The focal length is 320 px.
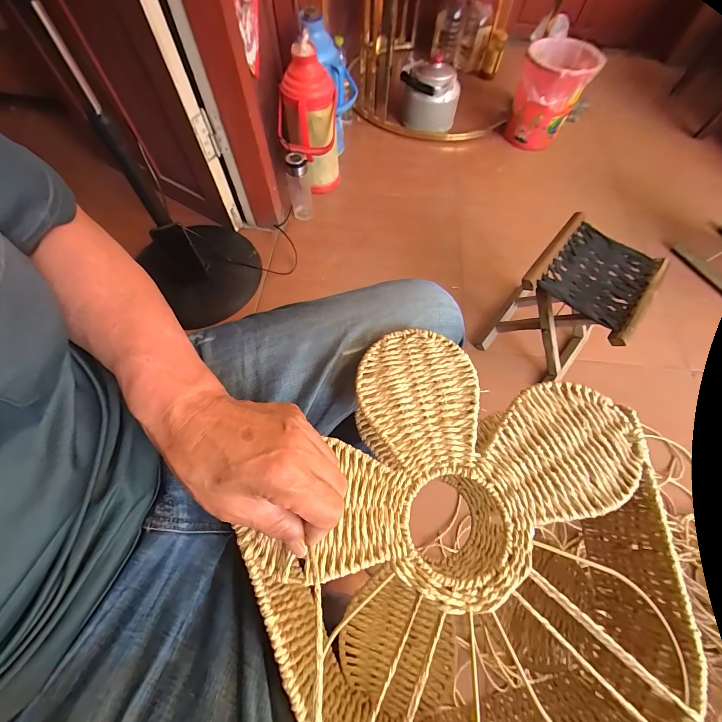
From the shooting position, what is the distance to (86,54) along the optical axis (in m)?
0.760

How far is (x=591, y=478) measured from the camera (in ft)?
0.887

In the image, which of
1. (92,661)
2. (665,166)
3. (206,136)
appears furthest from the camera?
(665,166)

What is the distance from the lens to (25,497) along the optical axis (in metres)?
0.201

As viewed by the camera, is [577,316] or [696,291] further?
[696,291]

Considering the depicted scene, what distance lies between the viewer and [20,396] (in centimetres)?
19.7

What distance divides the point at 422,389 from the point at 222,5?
0.805 meters

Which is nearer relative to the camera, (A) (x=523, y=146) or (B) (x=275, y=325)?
(B) (x=275, y=325)

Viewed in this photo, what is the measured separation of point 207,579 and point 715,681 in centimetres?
85.9

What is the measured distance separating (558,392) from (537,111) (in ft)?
4.241

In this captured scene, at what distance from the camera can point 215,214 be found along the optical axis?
1014mm

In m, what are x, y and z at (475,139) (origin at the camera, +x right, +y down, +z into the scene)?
(0.450, -0.873, 1.256)

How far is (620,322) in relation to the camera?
607 millimetres

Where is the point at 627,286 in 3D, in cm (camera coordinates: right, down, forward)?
(55.3, -15.4, 66.1)

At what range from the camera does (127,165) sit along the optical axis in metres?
0.648

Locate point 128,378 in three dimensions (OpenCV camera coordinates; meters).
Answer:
(-0.169, 0.013, 0.234)

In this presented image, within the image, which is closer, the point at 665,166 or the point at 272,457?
the point at 272,457

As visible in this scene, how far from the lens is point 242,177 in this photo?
0.898 meters

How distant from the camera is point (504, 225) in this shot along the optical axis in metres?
1.048

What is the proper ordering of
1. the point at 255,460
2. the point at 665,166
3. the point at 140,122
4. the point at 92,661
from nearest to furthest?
the point at 255,460 → the point at 92,661 → the point at 140,122 → the point at 665,166

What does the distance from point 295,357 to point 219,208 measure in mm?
864

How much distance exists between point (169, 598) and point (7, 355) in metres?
0.222

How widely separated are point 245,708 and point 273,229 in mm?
1050
